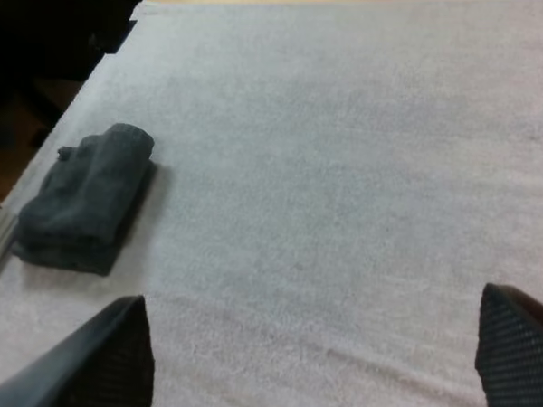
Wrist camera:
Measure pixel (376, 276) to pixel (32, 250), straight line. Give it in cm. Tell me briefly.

Measured in 3D, the distance from pixel (376, 276) to pixel (32, 250) is 42.3 centimeters.

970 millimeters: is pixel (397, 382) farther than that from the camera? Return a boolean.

false

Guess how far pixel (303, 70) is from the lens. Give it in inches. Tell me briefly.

From the lens, pixel (303, 70) is about 26.9 inches away.

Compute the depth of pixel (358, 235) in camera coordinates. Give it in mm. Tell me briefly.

The estimated depth of pixel (358, 235) from the camera is 539 millimeters.

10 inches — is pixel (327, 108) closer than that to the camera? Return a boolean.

false

